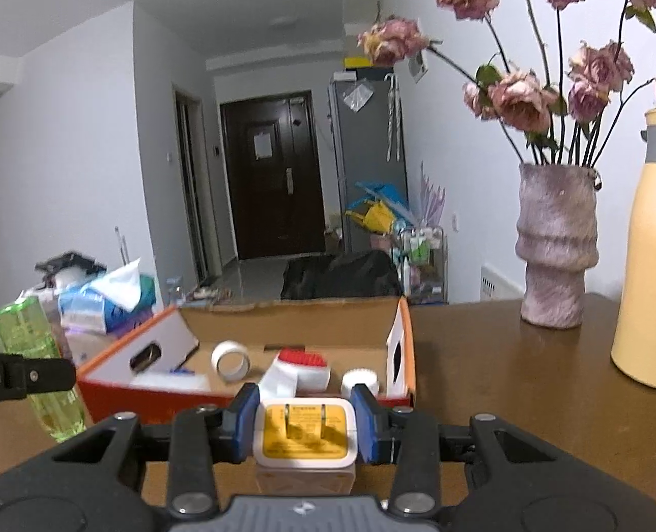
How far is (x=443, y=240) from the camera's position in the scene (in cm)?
203.9

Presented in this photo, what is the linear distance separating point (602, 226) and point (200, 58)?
459.3cm

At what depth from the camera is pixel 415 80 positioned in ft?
7.247

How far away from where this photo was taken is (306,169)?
4.648 metres

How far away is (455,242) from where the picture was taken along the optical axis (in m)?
1.873

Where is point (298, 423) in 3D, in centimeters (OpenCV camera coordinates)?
(-0.9, 5.0, 11.3)

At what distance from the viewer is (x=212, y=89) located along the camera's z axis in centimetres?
437.8

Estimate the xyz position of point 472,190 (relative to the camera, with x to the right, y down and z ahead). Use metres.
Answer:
(0.632, -0.340, 1.558)

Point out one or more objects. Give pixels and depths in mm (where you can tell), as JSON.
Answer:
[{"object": "tape roll", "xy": [231, 361]}, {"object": "box", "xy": [143, 401], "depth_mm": 296}, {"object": "small white cap", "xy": [358, 378]}]

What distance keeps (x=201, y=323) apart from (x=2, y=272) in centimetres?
353.6

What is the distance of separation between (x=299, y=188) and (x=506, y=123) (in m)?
4.436

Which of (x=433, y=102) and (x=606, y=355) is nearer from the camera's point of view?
(x=606, y=355)

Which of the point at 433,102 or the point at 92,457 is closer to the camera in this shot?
the point at 92,457

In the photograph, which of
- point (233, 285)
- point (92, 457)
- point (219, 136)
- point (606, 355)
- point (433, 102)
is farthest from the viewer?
point (219, 136)

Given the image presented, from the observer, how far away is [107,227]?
257.2 centimetres

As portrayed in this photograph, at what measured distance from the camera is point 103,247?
2.598 meters

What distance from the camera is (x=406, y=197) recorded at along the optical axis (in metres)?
3.016

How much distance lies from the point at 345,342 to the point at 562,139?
16.30 inches
